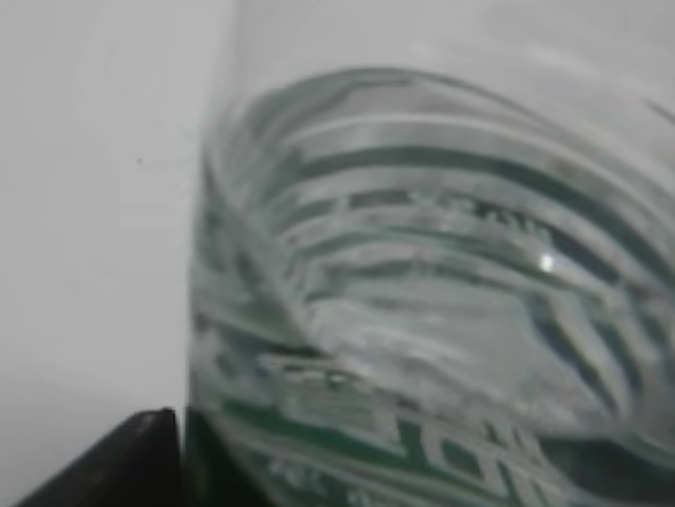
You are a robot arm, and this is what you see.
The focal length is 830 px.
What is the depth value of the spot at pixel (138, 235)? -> ~8in.
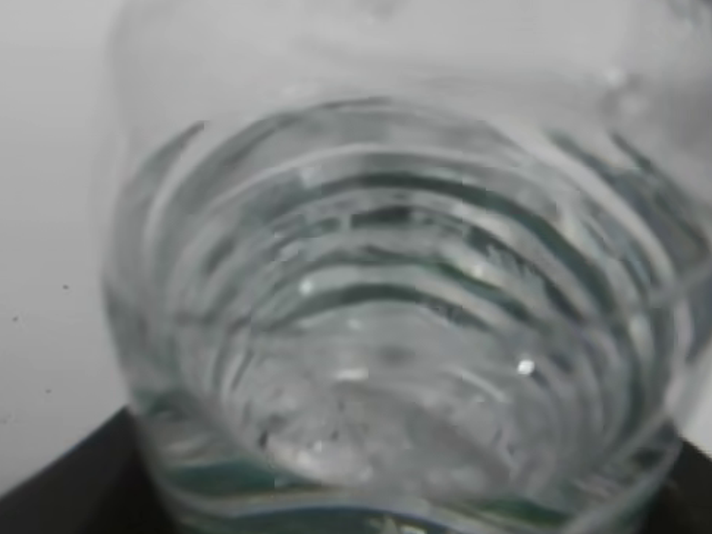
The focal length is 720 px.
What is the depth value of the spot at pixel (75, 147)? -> ~9in.
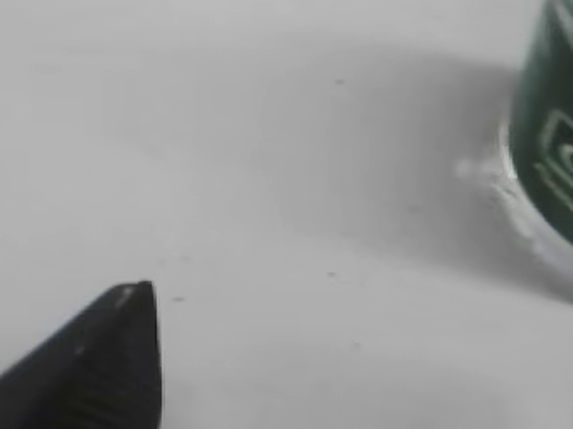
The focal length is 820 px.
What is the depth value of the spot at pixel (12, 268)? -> ~7in.
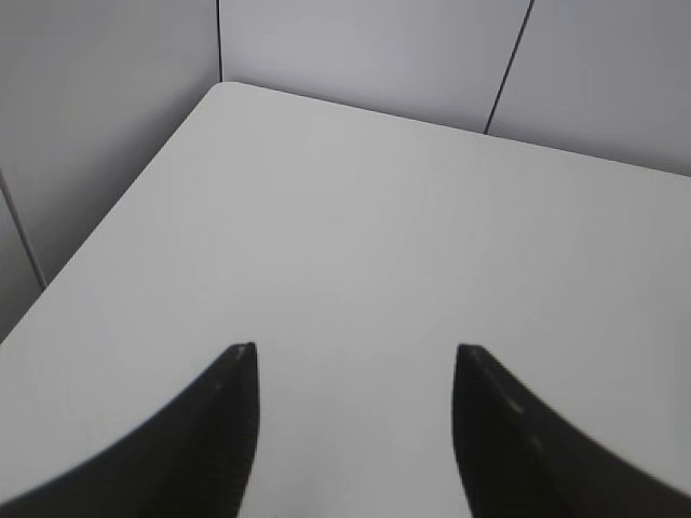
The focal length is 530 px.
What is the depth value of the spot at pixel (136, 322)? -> ~16in.
